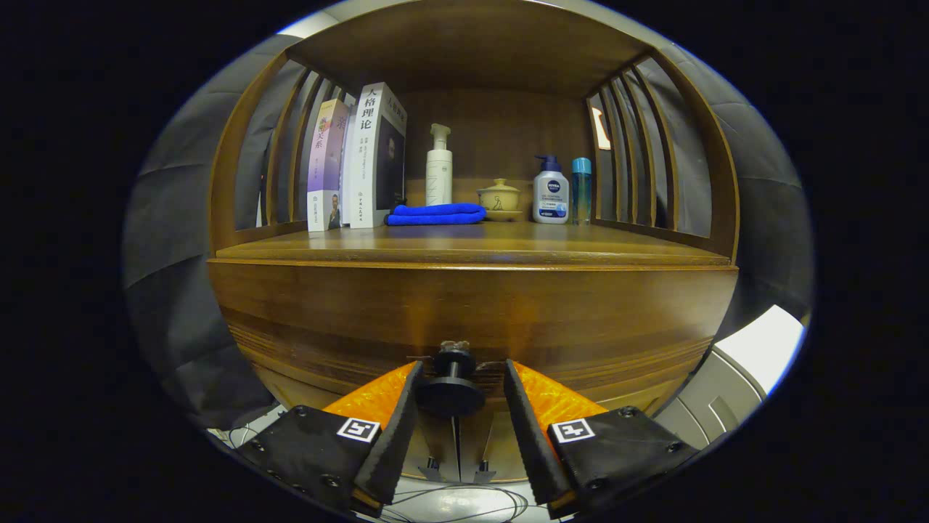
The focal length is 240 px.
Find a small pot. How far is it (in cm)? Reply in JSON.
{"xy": [498, 198], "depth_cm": 37.0}
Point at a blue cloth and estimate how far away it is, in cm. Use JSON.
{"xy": [450, 213], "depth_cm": 32.3}
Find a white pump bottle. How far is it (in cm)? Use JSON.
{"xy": [440, 155], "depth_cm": 34.0}
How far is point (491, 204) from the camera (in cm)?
37.7
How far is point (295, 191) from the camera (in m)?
0.273
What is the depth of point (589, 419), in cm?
6.2
